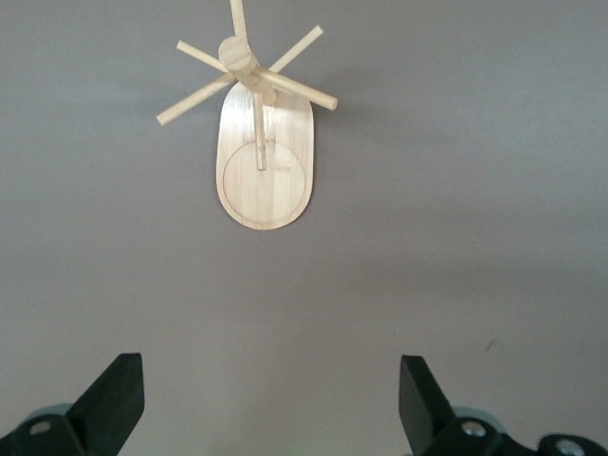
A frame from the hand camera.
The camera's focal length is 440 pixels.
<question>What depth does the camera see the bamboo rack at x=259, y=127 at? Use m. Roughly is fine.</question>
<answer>0.45</answer>
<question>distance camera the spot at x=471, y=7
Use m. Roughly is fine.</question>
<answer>0.59</answer>
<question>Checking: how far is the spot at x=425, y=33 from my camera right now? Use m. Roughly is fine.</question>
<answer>0.59</answer>
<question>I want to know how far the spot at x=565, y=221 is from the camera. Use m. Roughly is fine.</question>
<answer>0.64</answer>
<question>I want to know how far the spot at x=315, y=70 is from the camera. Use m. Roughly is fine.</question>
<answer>0.60</answer>
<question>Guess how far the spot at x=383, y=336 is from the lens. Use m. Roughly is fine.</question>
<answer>0.67</answer>
